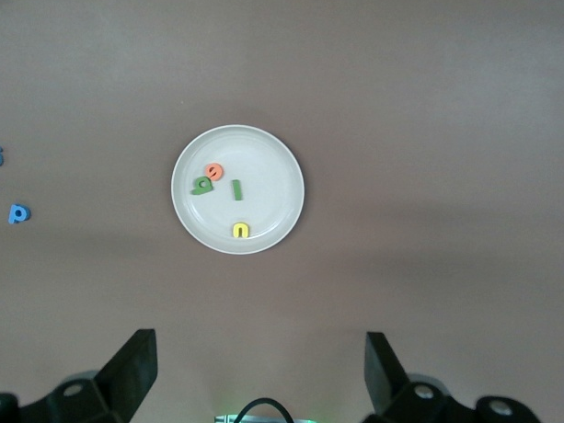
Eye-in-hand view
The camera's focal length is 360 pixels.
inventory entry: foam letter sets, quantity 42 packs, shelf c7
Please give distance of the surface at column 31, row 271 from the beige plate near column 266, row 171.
17.2 inches
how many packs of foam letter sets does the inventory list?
the inventory lists 42 packs of foam letter sets.
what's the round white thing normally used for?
it's a plate, normally used for serving or holding food.
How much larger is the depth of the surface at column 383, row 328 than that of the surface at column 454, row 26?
I'd say 4.8 inches.
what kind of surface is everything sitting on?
a plain grayish-brown flat surface
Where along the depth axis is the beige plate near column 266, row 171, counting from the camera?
It's about 21.5 inches away.
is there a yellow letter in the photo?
yes, there is
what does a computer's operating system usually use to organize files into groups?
folders, also called directories
